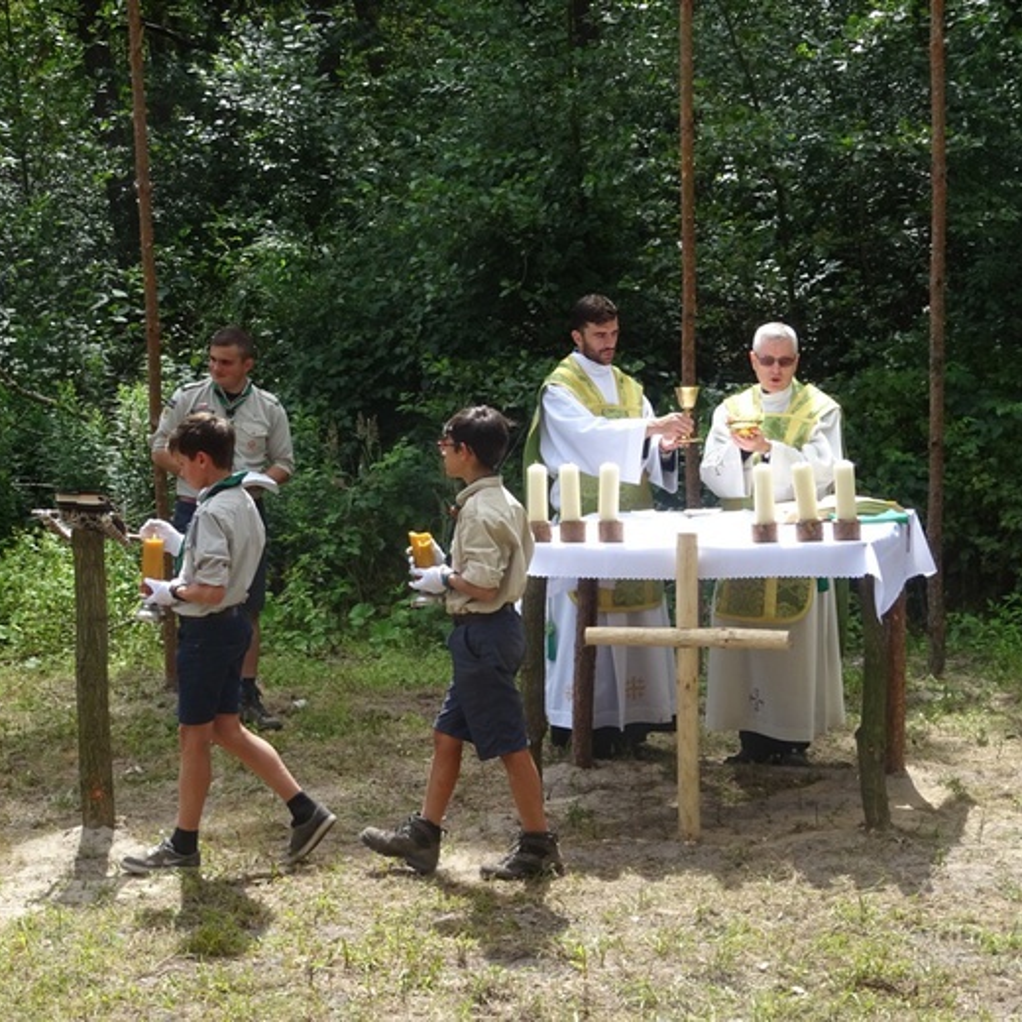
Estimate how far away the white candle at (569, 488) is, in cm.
672.1
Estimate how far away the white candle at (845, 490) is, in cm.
653.9
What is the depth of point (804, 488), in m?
6.527
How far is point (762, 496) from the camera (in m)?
6.539
